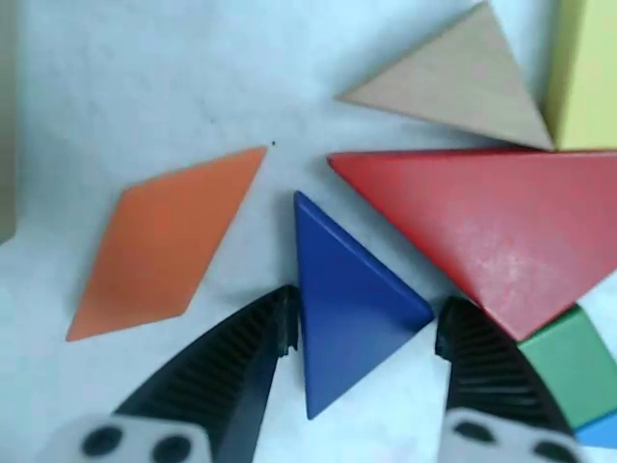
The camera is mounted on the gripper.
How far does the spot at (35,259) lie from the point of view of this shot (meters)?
0.110
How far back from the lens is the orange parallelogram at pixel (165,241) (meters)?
0.101
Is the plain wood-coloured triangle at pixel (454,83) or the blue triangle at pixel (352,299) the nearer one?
plain wood-coloured triangle
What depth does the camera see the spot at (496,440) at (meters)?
0.072
